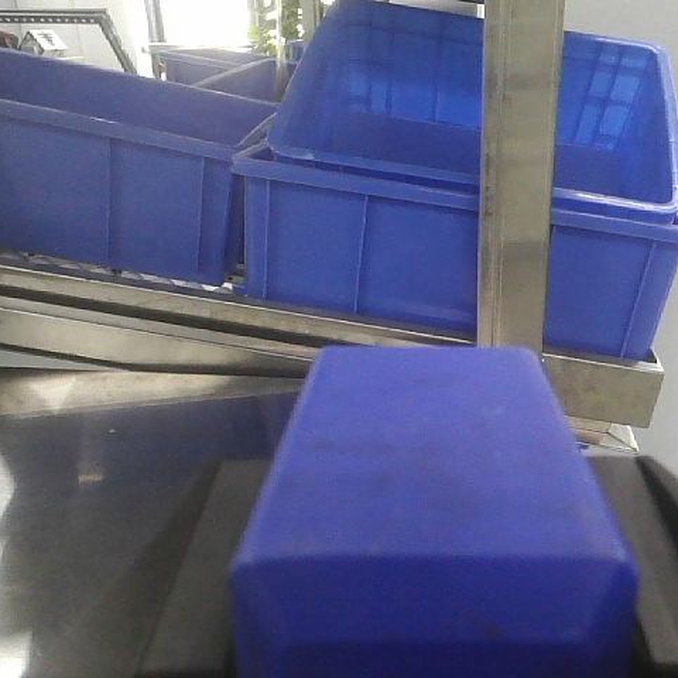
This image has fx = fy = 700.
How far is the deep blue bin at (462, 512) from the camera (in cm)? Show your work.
Actual span ≈ 3.9 cm
Endpoints: (253, 512), (610, 512)
Span in the image = 610 − 253 = 357 px
Distance from the camera = focal length × actual span / span in the image = 700 × 3.9 / 357 = 7.6 cm
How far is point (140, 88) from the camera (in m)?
0.954
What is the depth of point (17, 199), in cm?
77.4
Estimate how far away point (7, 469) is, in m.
0.546
